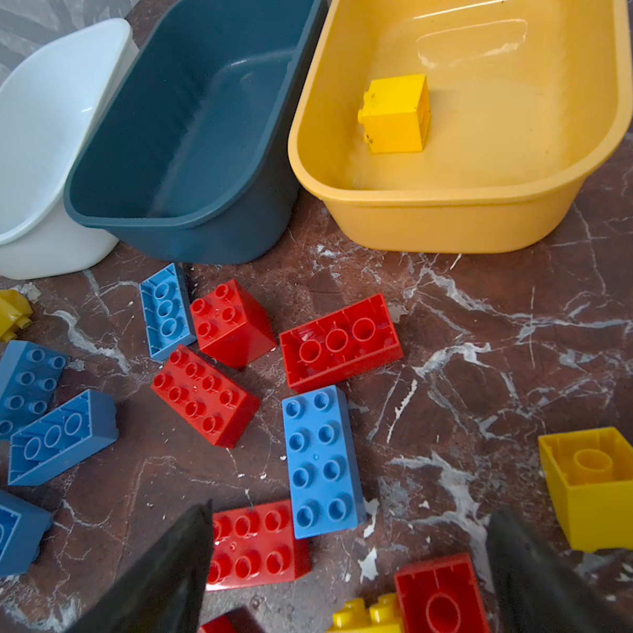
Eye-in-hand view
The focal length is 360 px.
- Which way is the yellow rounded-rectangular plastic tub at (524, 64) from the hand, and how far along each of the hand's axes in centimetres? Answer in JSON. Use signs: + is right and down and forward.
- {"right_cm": 13, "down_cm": -12, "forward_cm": 24}
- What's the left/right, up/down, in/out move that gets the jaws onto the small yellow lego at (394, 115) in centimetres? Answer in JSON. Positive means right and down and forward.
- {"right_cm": 4, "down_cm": -9, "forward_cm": 20}
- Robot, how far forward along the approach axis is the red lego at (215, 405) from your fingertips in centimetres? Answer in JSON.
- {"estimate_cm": 10}
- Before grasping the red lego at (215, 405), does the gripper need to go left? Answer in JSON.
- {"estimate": true}
